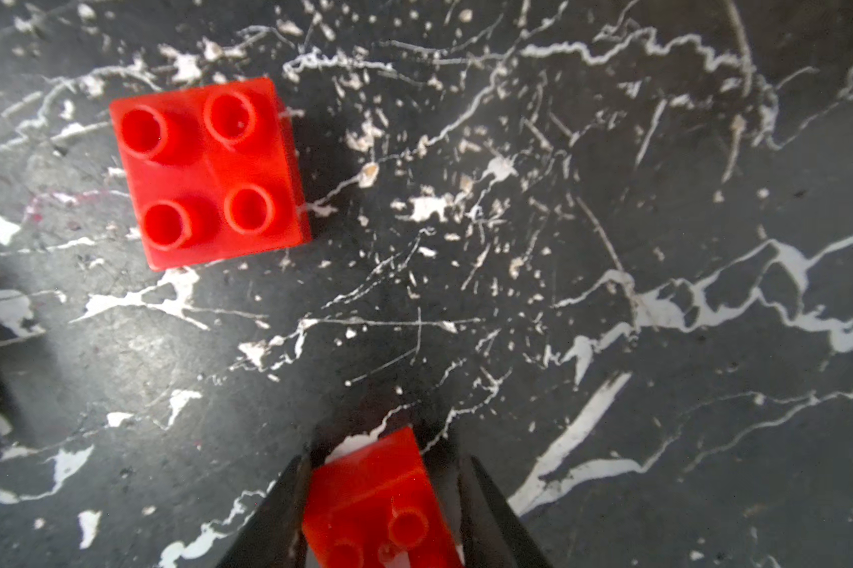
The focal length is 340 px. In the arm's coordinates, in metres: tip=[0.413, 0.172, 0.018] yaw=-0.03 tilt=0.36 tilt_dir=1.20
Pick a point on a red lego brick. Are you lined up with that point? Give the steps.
Red lego brick: pixel (373, 514)
Going straight down, the gripper lands at: (387, 474)
Gap right in the picture ≈ -0.005 m
Gap up in the picture ≈ 0.001 m
Picture right, in the arm's axes = (cos(yaw), sin(yaw)) = (cos(-0.03), sin(-0.03)) = (1.000, -0.030)
Picture up, in the arm's axes = (-sin(yaw), cos(yaw)) = (0.030, 1.000)
Move = gap right × picture right + gap up × picture up = -0.005 × (1.000, -0.030) + 0.001 × (0.030, 1.000) = (-0.005, 0.001) m
Target = tip + move = (0.413, 0.172) + (-0.005, 0.001) = (0.408, 0.173) m
Distance to move = √((-0.005)² + 0.001²) = 0.005 m
Lined up (within 0.02 m)? 0.005 < 0.02, so yes
